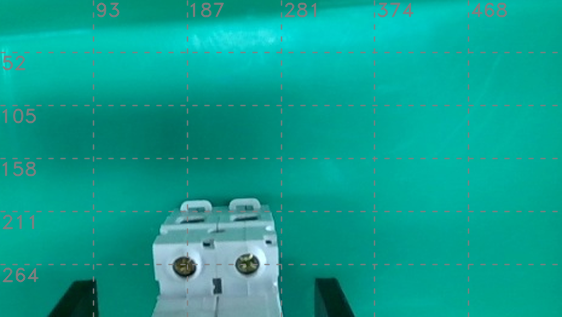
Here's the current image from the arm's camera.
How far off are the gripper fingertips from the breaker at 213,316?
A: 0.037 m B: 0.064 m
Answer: A: 0.037 m
